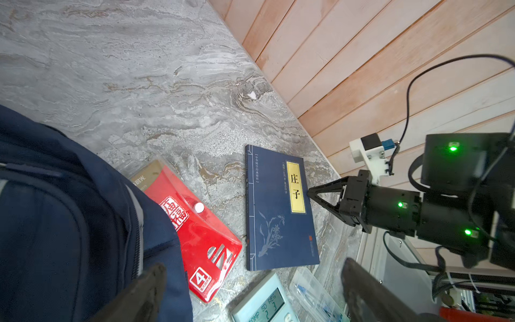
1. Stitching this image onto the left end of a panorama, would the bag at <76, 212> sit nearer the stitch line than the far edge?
no
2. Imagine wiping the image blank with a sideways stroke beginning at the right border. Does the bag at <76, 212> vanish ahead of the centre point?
no
